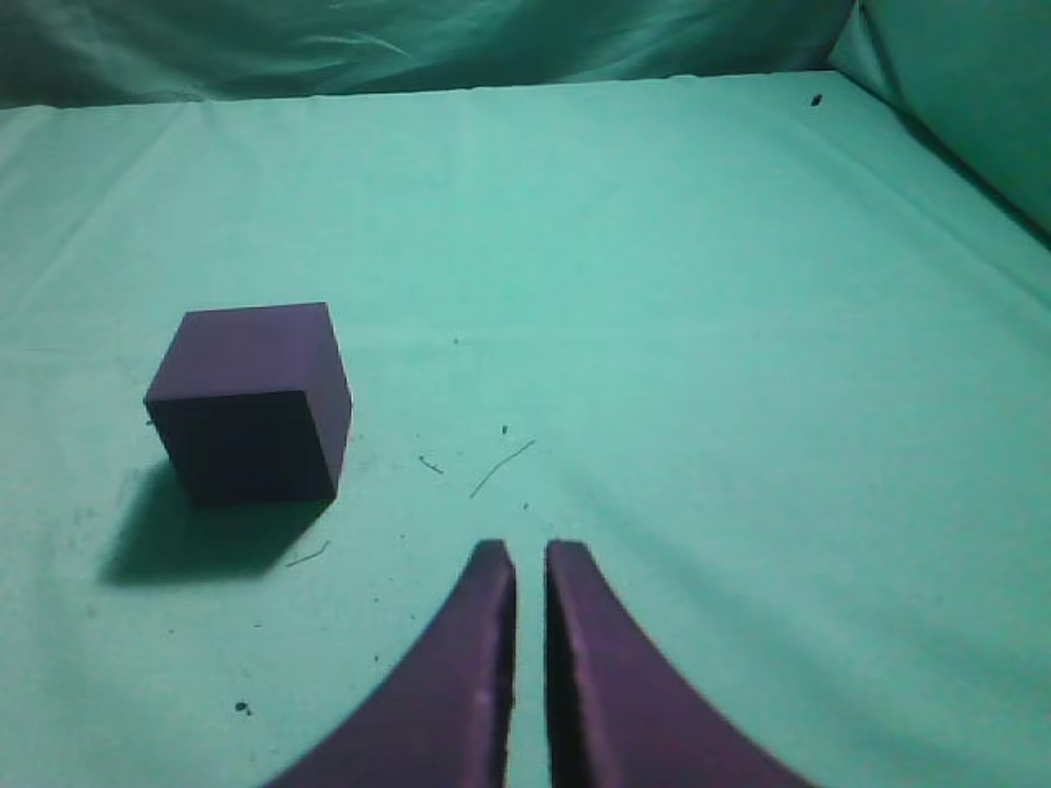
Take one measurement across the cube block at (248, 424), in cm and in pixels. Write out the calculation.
Physical span ≈ 7.4 cm
Edge pixels: (243, 309), (253, 502)
Apparent span = √((253 − 243)² + (502 − 309)²) = 193 px
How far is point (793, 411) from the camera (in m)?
0.331
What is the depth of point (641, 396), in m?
0.343
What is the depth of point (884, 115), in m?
0.556
